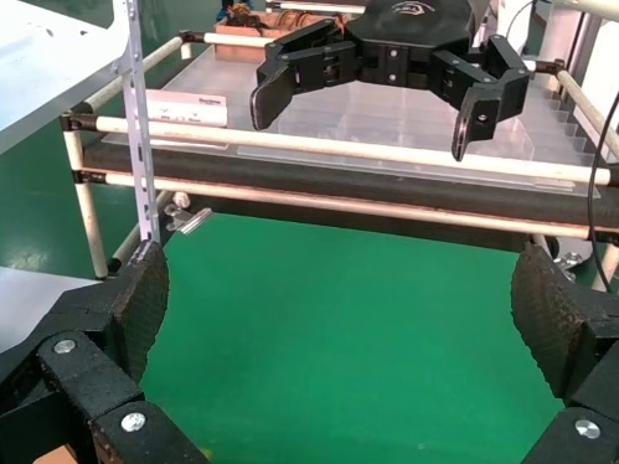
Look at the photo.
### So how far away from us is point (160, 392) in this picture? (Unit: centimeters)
57.2 cm

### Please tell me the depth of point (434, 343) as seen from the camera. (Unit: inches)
25.5 in

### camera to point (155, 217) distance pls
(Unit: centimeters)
80.0 cm

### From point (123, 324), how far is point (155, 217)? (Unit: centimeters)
70.7 cm

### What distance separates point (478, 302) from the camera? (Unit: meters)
0.714 m

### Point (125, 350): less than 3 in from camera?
No

